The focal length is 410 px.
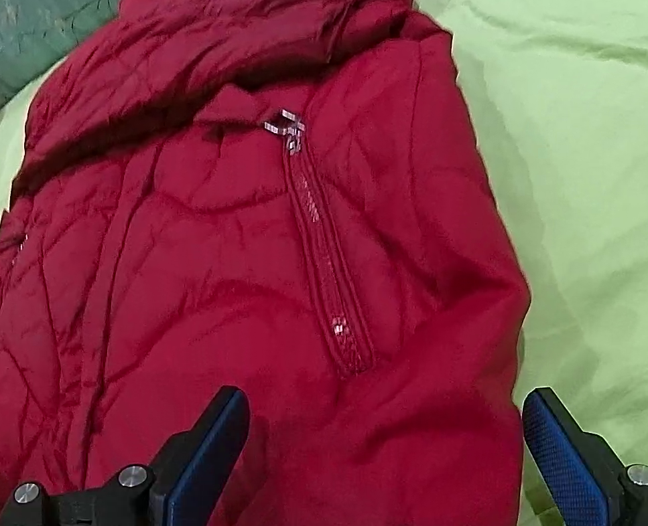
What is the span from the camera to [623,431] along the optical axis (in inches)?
4.32

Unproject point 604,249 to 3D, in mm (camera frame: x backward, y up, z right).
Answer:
(-146, 7, 118)

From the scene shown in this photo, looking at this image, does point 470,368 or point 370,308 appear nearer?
point 470,368

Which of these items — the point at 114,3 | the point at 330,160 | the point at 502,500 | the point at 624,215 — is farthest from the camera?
the point at 114,3

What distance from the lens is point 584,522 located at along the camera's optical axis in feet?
0.199

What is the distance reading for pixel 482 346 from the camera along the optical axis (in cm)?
11.3

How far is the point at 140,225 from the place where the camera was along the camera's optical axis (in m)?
0.255

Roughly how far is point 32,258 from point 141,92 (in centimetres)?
17.2

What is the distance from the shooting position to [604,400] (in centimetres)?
11.9

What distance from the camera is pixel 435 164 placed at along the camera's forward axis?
150mm

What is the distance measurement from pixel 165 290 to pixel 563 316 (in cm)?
18.9

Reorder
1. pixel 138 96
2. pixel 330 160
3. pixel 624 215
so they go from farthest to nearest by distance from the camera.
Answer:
pixel 138 96
pixel 330 160
pixel 624 215

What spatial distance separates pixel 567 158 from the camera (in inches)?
6.96

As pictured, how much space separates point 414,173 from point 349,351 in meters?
0.071

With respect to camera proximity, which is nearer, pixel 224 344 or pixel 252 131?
pixel 224 344

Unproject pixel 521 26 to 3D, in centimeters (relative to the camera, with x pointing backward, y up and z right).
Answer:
(-23.4, 17.2, 13.3)

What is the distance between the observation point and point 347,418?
128 millimetres

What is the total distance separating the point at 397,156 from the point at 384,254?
1.59 inches

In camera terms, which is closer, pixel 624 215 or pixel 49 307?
pixel 624 215

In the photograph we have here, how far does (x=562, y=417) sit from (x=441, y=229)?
0.073 metres

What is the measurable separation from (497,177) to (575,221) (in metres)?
0.046

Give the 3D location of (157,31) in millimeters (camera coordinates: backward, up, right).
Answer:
(-285, 192, -145)

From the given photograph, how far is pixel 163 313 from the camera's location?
20.0 centimetres
